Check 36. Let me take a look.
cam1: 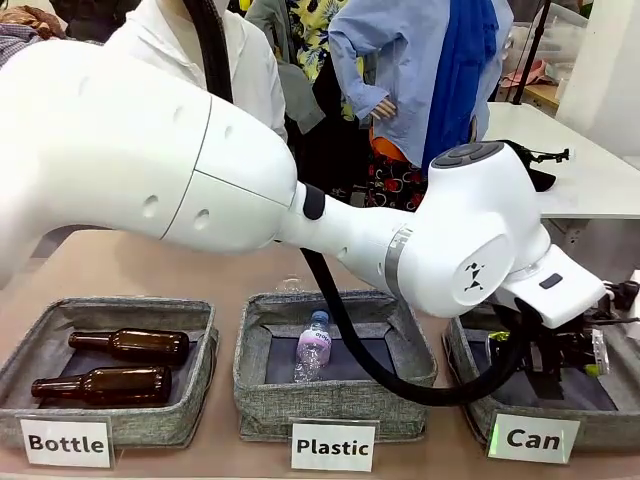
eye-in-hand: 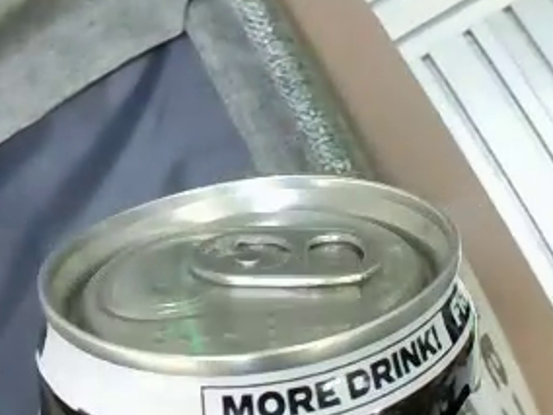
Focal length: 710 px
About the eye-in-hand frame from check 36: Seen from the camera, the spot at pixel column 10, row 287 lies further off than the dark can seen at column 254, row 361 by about 0.20 metres.
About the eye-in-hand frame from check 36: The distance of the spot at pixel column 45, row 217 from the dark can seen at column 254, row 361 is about 0.23 metres.
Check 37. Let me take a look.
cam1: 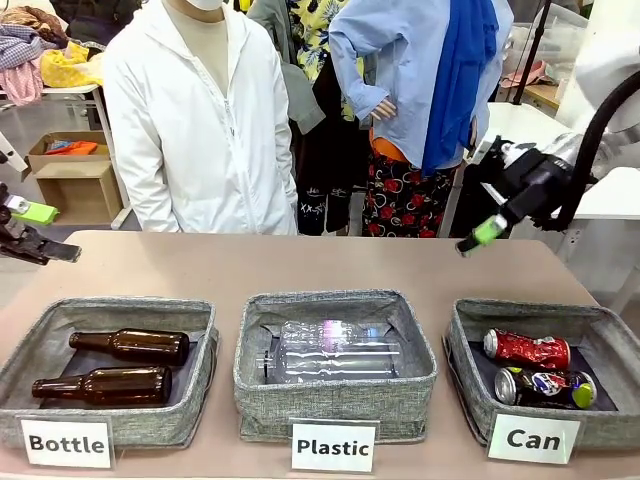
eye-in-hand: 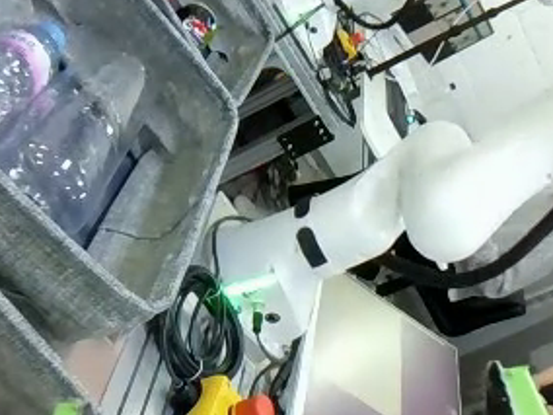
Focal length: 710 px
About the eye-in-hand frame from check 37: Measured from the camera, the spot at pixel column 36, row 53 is 0.51 metres away.
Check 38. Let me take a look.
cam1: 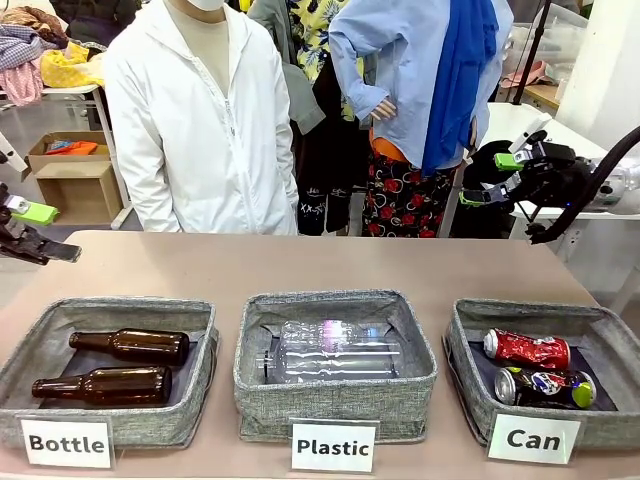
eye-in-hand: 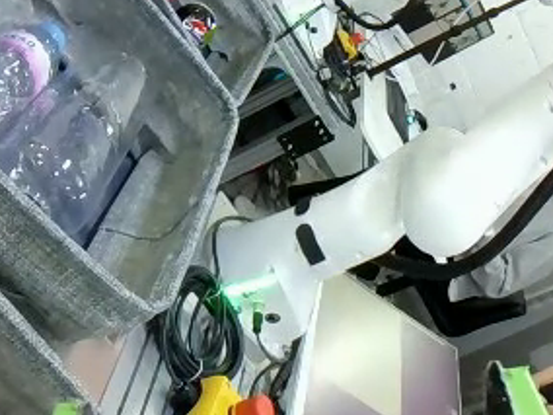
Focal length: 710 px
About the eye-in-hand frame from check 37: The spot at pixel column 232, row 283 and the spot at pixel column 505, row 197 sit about 0.38 metres from each other.
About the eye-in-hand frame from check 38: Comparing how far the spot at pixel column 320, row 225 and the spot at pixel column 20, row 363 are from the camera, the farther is the spot at pixel column 320, row 225.
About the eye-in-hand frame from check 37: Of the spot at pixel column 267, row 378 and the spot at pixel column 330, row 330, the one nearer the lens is the spot at pixel column 267, row 378.
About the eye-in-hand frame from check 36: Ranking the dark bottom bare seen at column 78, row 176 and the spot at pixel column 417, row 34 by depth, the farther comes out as the spot at pixel column 417, row 34.
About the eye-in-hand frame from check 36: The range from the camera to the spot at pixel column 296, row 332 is 0.10 metres.
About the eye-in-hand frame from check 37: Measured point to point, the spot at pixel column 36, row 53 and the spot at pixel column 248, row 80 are 0.31 metres apart.
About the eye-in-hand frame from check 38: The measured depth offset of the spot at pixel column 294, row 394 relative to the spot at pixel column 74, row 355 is 0.49 metres.
